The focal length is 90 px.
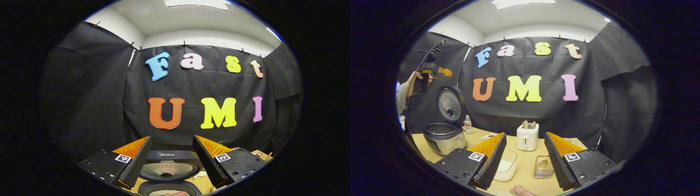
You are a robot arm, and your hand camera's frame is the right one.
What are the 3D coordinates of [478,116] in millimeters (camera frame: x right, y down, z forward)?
(-526, 218, 876)

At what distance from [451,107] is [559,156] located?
53.4 cm

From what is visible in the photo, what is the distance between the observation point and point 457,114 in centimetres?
36.3

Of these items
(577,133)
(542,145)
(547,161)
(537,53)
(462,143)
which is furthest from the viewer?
(537,53)

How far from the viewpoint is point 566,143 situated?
0.099 meters

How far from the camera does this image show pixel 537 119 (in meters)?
0.809

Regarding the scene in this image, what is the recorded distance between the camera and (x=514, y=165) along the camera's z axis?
29.6 centimetres

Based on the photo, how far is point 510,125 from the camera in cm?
83.4

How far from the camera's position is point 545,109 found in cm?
80.8

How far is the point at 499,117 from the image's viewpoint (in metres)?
0.852

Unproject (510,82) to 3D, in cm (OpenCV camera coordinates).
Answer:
(-14.8, -20.0, 88.8)

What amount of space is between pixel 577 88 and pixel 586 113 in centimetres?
30.8

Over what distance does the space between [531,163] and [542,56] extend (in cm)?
106.3

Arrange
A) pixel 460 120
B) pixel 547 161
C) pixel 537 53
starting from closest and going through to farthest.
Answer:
pixel 547 161 → pixel 460 120 → pixel 537 53

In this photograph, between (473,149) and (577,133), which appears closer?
(473,149)

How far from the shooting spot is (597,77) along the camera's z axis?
70.6 cm

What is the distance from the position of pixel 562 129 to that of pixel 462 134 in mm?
827

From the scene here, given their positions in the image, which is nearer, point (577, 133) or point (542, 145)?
point (542, 145)

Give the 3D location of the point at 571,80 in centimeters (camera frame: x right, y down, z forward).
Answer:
(46.2, -21.9, 77.9)

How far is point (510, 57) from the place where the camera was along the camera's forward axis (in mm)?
914

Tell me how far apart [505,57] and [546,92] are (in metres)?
0.670

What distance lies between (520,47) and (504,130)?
1108 millimetres

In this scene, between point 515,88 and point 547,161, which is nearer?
point 547,161
